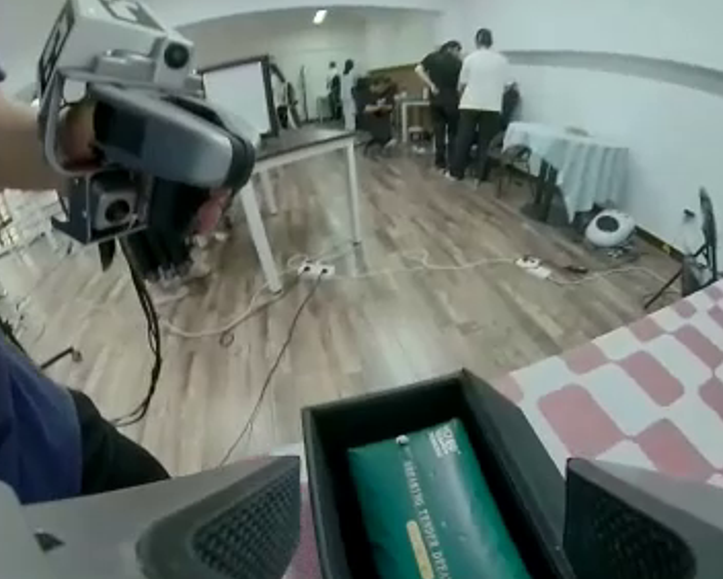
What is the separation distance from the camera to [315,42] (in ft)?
17.491

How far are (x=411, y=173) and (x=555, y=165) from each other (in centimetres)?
176.2

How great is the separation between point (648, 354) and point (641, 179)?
2.564 meters

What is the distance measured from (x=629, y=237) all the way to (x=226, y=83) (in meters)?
2.859

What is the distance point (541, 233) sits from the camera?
2137mm

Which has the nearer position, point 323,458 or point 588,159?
point 323,458

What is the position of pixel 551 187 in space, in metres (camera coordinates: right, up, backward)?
(1.574, 0.900, -2.248)

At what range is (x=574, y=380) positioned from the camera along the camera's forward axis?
0.953 ft

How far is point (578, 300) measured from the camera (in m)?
1.479

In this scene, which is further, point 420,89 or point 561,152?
point 420,89

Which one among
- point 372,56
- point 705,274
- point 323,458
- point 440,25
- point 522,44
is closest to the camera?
point 323,458

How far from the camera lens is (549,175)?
221.2cm

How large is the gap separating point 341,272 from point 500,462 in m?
1.787

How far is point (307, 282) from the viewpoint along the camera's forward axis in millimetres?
1869

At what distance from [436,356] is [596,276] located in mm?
1285

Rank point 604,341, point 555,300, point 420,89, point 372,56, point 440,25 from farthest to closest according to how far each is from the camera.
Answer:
point 372,56 → point 420,89 → point 440,25 → point 555,300 → point 604,341

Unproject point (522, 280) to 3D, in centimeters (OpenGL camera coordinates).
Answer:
(95.8, 6.5, -168.6)

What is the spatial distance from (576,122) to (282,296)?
290.3 cm

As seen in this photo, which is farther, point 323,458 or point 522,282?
point 522,282

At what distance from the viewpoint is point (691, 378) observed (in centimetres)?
24.5

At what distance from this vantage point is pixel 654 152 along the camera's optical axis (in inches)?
63.65

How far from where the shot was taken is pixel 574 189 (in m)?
1.958

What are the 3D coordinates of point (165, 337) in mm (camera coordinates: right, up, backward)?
(-1091, -250, -1630)
